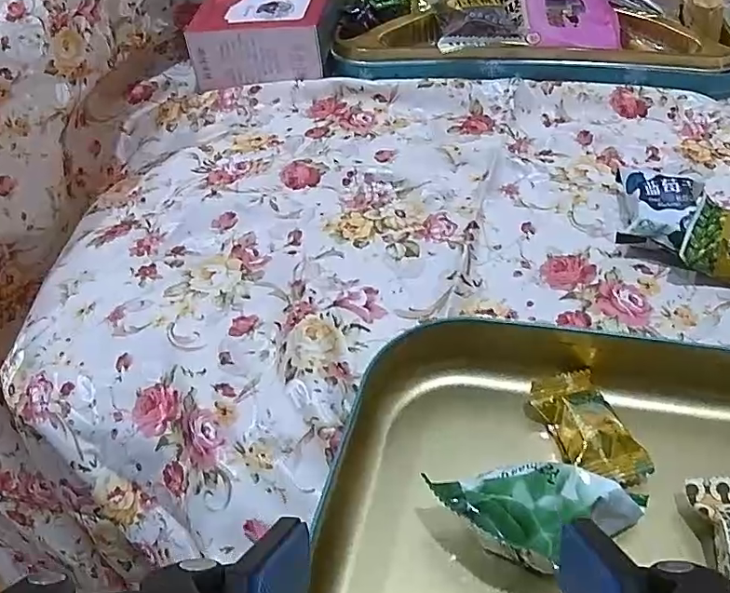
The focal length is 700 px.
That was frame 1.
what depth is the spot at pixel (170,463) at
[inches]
12.0 inches.
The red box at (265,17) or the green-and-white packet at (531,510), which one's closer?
The green-and-white packet.
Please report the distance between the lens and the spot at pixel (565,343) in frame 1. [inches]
10.6 inches.
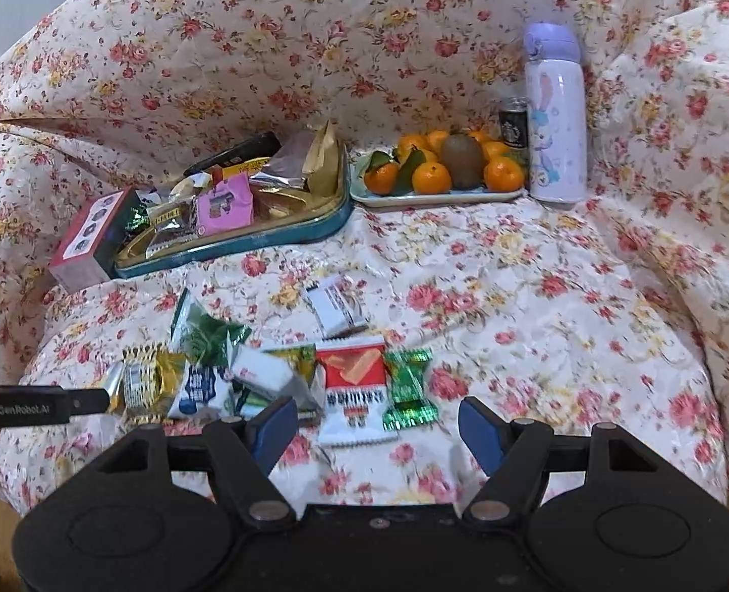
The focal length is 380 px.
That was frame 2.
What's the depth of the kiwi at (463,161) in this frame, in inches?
14.6 inches.
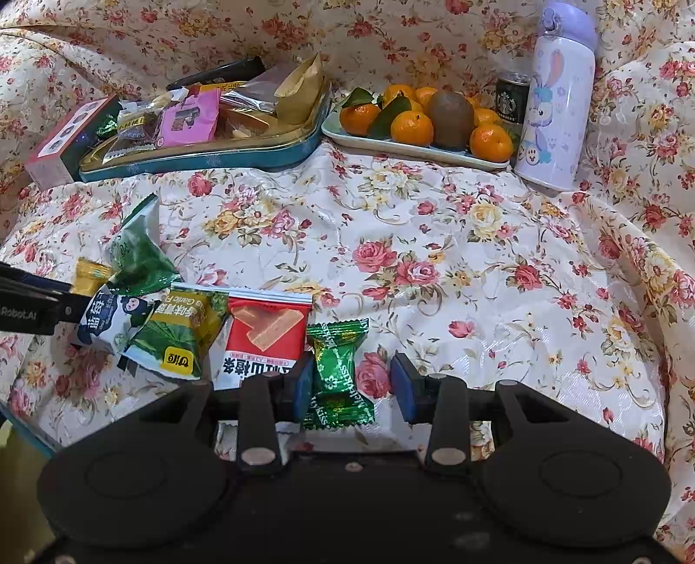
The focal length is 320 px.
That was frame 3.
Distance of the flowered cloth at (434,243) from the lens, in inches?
8.6 inches.
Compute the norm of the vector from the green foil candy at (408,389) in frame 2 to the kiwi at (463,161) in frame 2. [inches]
10.2 inches.
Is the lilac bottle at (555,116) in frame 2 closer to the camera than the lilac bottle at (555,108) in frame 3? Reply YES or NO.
NO.
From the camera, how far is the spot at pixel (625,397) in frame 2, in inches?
7.8 inches.
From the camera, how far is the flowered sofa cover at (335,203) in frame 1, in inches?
15.6 inches.
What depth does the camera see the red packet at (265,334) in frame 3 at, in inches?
6.5 inches.
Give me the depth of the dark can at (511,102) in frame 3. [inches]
10.8 inches.
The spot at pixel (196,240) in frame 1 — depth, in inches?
15.3 inches.
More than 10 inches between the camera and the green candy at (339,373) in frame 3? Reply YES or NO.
NO.
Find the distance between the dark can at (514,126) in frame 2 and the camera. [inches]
14.7 inches.
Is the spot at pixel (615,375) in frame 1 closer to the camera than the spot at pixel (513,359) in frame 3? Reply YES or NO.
NO.
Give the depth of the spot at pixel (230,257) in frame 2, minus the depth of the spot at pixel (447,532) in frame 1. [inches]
4.8 inches.
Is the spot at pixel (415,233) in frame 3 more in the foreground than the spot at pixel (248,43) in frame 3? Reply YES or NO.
YES.
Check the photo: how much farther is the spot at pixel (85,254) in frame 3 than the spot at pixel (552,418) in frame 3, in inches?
5.8 inches.
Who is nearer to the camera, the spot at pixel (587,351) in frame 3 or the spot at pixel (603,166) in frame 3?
The spot at pixel (587,351) in frame 3.
